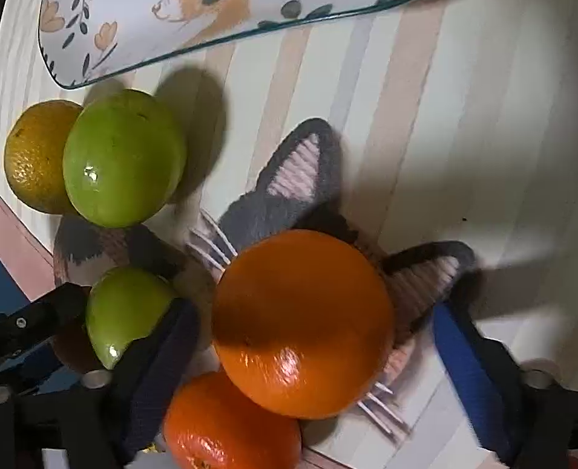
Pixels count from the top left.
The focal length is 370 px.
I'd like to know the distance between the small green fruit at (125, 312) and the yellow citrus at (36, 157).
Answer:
3.4 inches
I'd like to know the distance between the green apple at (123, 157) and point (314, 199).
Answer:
2.9 inches
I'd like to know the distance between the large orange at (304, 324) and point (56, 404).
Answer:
2.7 inches
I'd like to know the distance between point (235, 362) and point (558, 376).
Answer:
4.6 inches
